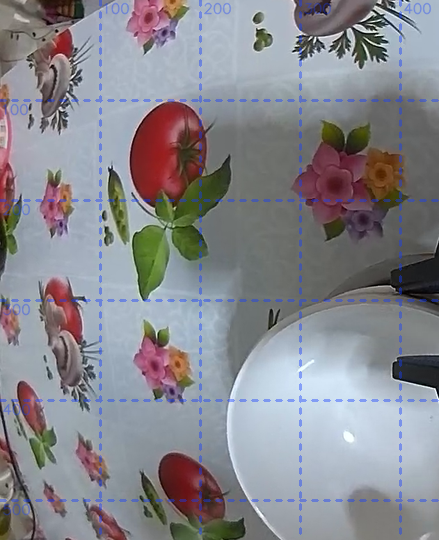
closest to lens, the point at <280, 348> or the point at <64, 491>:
The point at <280, 348>.
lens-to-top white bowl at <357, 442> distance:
15.8 centimeters.
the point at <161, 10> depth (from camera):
25.2 centimeters.
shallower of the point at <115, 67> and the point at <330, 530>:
The point at <330, 530>.
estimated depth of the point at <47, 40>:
51.6 centimeters.
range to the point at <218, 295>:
25.5 centimeters.
